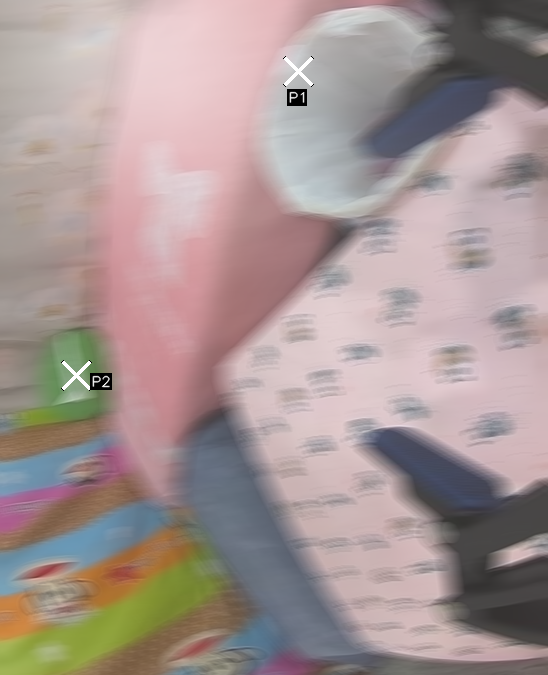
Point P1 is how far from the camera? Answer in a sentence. In this image, the depth of point P1 is roughly 0.311 m.
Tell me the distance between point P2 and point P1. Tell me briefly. Straight-line distance, point P2 to point P1: 1.184 m.
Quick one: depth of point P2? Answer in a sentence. The depth at point P2 is 1.079 m.
